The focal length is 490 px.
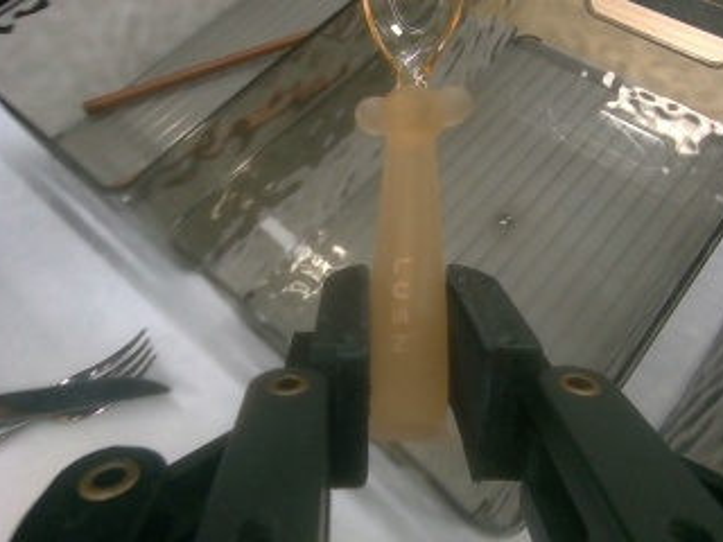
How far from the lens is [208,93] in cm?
31.9

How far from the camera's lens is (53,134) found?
0.309m

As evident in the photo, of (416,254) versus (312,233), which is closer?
(416,254)

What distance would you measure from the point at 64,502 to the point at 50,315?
0.809ft

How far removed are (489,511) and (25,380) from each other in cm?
22.8

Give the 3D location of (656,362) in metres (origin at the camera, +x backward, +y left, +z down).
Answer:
(-0.222, -0.135, 0.042)

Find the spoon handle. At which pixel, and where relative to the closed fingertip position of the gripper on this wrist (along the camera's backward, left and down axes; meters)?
(416, 226), offset (0.026, -0.001, -0.014)

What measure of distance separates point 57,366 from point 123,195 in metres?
0.109

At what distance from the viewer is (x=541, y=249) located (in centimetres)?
25.0

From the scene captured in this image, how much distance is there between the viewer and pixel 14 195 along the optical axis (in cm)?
29.7

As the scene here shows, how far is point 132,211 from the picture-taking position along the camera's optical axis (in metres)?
0.207

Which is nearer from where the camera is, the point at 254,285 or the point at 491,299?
the point at 491,299

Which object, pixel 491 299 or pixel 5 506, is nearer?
pixel 491 299

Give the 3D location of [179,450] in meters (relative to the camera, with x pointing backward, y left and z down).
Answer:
(-0.223, 0.082, 0.082)

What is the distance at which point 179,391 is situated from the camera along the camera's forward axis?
235 mm

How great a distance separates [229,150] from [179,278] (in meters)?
0.080

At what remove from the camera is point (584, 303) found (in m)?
0.236

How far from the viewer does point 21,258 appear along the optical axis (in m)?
0.277
